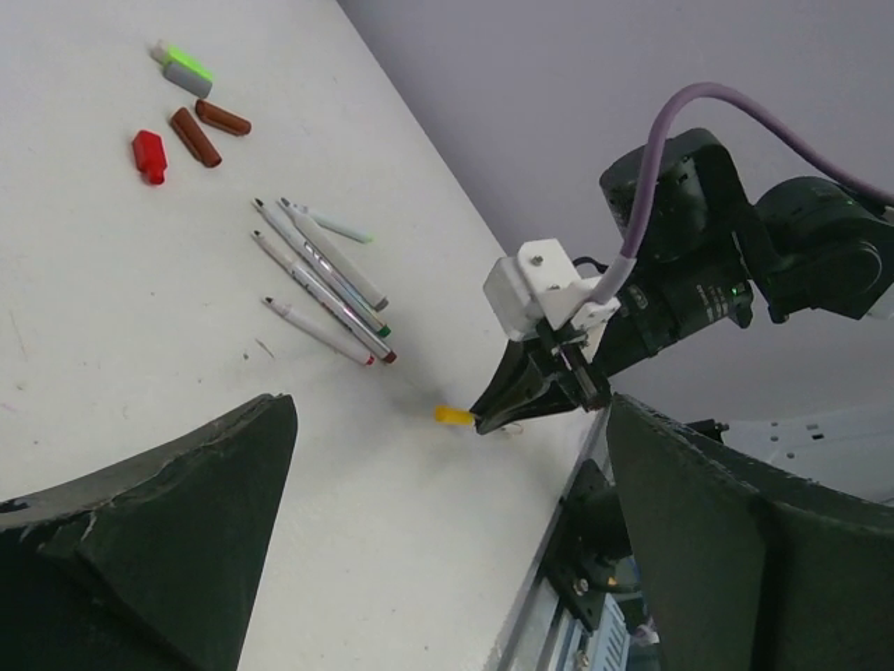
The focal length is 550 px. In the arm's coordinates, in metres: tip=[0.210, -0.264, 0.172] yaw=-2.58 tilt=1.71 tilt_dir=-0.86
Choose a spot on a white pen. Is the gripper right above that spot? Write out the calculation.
White pen: at (342, 343)
Going straight down, the gripper lands at: (164, 591)
Gap right in the image ≈ 0.042 m
Gap up in the image ≈ 0.184 m
Image right, in the arm's axes = (cos(yaw), sin(yaw)) = (cos(-2.58), sin(-2.58)) = (-0.846, -0.533)
Image up, in the arm's axes = (-sin(yaw), cos(yaw)) = (0.533, -0.846)
Move = gap right · image right + gap up · image up = 0.042 · (-0.846, -0.533) + 0.184 · (0.533, -0.846) = (0.063, -0.178) m
New position = tip + move = (0.210, -0.264) + (0.063, -0.178) = (0.273, -0.442) m
Length of the move = √(0.063² + (-0.178)²) = 0.189 m
Lined up (within 0.02 m)? 0.189 ≥ 0.02, so no
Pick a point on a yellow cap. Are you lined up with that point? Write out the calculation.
Yellow cap: at (449, 415)
Going straight down, the gripper lands at: (164, 591)
Gap right in the image ≈ 0.128 m
Gap up in the image ≈ 0.166 m
Image right, in the arm's axes = (cos(yaw), sin(yaw)) = (cos(-2.58), sin(-2.58)) = (-0.846, -0.533)
Image up, in the arm's axes = (-sin(yaw), cos(yaw)) = (0.533, -0.846)
Move = gap right · image right + gap up · image up = 0.128 · (-0.846, -0.533) + 0.166 · (0.533, -0.846) = (-0.020, -0.209) m
New position = tip + move = (0.210, -0.264) + (-0.020, -0.209) = (0.190, -0.473) m
Length of the move = √((-0.020)² + (-0.209)²) = 0.210 m
Lined up (within 0.02 m)? 0.210 ≥ 0.02, so no
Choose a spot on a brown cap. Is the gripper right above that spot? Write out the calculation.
Brown cap: at (185, 125)
Going straight down, the gripper lands at: (164, 591)
Gap right in the image ≈ -0.118 m, after correcting for the viewing angle (in raw pixels, the point is right of the landing spot)
Gap up in the image ≈ 0.262 m
Image right, in the arm's axes = (cos(yaw), sin(yaw)) = (cos(-2.58), sin(-2.58)) = (-0.846, -0.533)
Image up, in the arm's axes = (-sin(yaw), cos(yaw)) = (0.533, -0.846)
Move = gap right · image right + gap up · image up = -0.118 · (-0.846, -0.533) + 0.262 · (0.533, -0.846) = (0.239, -0.159) m
New position = tip + move = (0.210, -0.264) + (0.239, -0.159) = (0.449, -0.423) m
Length of the move = √(0.239² + (-0.159)²) = 0.287 m
Lined up (within 0.02 m)? 0.287 ≥ 0.02, so no
